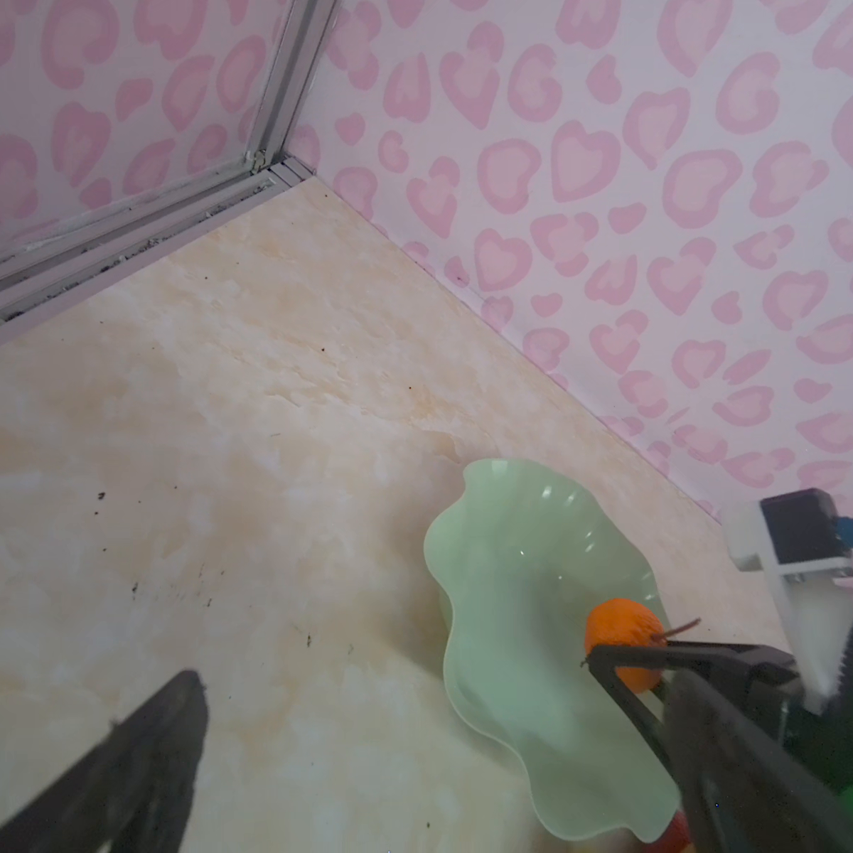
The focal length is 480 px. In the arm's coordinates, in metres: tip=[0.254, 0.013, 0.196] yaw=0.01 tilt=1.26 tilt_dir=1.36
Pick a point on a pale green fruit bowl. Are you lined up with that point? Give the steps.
Pale green fruit bowl: at (527, 552)
Going straight down, the gripper lands at: (190, 803)
Offset right in the picture: about 0.213 m
Offset up in the picture: about 0.166 m
Picture right, in the arm's axes = (cos(yaw), sin(yaw)) = (cos(0.01), sin(0.01)) = (1.000, 0.010)
Picture up, in the arm's axes = (-sin(yaw), cos(yaw)) = (-0.010, 1.000)
Move = offset right * picture right + offset up * picture up = 0.213 * (1.000, 0.010) + 0.166 * (-0.010, 1.000) = (0.211, 0.168) m
Target = tip + move = (0.254, 0.013) + (0.211, 0.168) = (0.465, 0.181) m
Distance to move = sqrt(0.211^2 + 0.168^2) = 0.270 m
Lined up (within 0.02 m)? 0.270 >= 0.02, so no
